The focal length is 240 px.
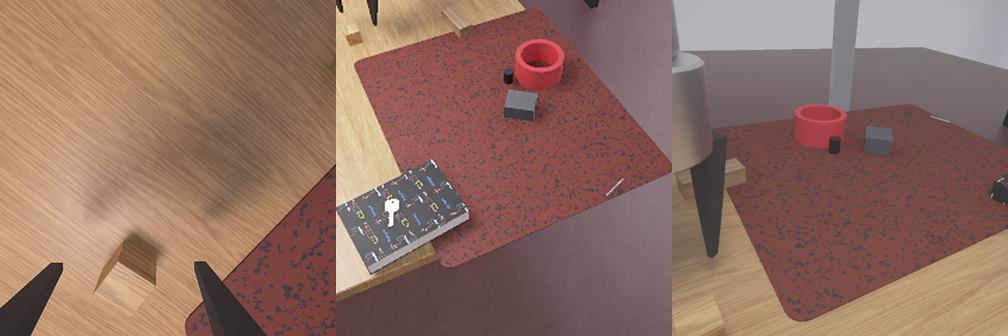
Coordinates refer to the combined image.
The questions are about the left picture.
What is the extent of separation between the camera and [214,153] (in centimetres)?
17.9

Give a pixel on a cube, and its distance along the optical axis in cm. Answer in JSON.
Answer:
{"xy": [127, 279], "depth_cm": 16.0}

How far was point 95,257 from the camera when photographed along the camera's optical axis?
190 mm

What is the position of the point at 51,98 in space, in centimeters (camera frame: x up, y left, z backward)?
(4.9, 8.3, -16.6)

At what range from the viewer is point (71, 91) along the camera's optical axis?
0.544ft

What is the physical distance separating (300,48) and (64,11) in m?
0.159

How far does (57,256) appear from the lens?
0.189m

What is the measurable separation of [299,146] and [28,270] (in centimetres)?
23.2

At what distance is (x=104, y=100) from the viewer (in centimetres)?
16.8

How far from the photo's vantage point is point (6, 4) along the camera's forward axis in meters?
0.154

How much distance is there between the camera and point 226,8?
161 mm

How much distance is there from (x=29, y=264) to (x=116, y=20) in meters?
0.197

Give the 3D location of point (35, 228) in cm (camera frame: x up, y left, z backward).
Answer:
(-4.7, 10.5, -18.4)

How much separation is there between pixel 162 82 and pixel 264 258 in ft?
0.510

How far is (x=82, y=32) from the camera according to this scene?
0.522ft
